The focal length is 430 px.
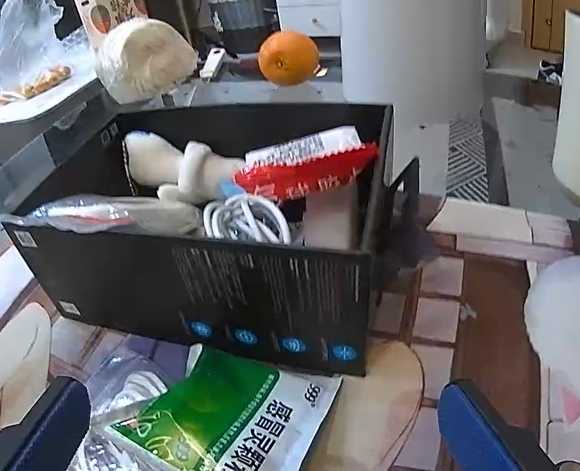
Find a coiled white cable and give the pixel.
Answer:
(245, 218)

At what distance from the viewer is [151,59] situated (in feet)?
1.54

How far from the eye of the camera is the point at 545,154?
1.012 ft

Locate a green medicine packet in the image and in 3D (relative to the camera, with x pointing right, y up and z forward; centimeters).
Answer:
(224, 429), at (-2.3, -6.8, 13.7)

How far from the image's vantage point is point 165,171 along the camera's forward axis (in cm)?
25.4

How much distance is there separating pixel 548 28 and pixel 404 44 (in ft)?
7.17

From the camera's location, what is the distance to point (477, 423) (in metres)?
0.08

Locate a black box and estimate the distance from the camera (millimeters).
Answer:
(217, 291), 163 millimeters

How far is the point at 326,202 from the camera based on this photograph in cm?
20.9

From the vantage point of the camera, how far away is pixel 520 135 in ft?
1.10

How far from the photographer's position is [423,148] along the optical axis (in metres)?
0.33

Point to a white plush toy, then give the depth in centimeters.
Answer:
(169, 167), 25.3 centimeters

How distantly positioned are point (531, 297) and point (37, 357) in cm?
27.4

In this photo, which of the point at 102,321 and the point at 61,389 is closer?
the point at 61,389

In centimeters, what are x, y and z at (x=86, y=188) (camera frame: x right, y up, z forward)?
(-12.2, 3.0, 23.6)

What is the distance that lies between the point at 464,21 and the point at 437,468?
33.2cm

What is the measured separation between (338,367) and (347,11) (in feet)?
1.03

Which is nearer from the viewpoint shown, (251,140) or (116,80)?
(251,140)

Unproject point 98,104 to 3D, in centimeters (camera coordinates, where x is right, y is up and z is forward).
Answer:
(-25.8, 18.3, 52.1)

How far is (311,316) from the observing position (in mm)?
157

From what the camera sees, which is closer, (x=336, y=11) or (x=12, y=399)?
(x=12, y=399)
